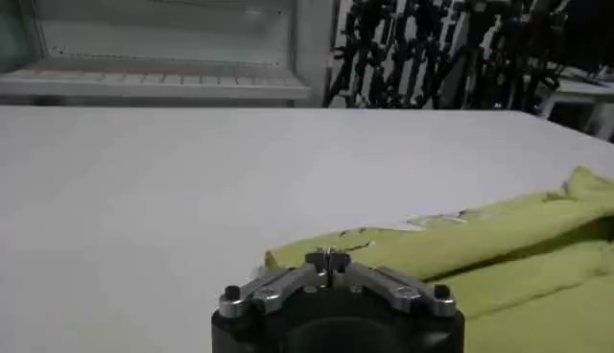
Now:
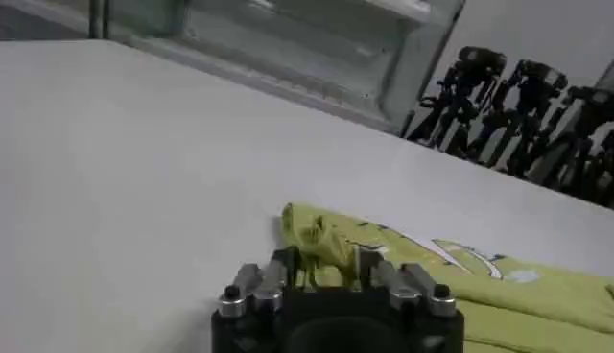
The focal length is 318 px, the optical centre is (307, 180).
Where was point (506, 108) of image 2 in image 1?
[408, 40]
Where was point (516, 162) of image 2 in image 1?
[429, 85]
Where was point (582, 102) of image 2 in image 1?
[467, 14]
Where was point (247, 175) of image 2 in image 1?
[209, 228]
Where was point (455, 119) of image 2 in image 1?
[367, 65]
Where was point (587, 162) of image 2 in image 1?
[484, 66]
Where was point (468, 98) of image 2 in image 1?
[373, 40]
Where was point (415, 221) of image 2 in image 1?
[382, 204]
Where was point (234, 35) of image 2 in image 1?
[111, 40]
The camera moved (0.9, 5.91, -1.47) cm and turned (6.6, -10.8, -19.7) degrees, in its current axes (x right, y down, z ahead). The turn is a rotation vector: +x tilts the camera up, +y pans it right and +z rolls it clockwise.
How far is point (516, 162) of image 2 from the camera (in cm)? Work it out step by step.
In image 1: (429, 85)
Lens distortion: small
Without the rotation = (429, 85) rotated by (-6.6, 10.8, 19.7) degrees = (521, 176)
Shift in y = 176 - 162 = 14 px
Pixels from centre = 176 - 180 = -4 px
Depth = (focal length × move down - pixels from centre × move ahead) / shift = (318 × 5.91 - (-4) × (-1.47)) / 14 = (1879.38 - 5.88) / 14 = 1873.5 / 14 = 133.8 cm
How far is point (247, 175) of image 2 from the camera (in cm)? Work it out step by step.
In image 1: (209, 228)
Lens distortion: small
Without the rotation = (209, 228) rotated by (-6.6, 10.8, 19.7) degrees = (253, 237)
Shift in y = 237 - 175 = 62 px
Pixels from centre = 237 - 180 = 57 px
Depth = (focal length × move down - pixels from centre × move ahead) / shift = (318 × 5.91 - 57 × (-1.47)) / 62 = (1879.38 - (-83.79)) / 62 = 1963.17 / 62 = 31.7 cm
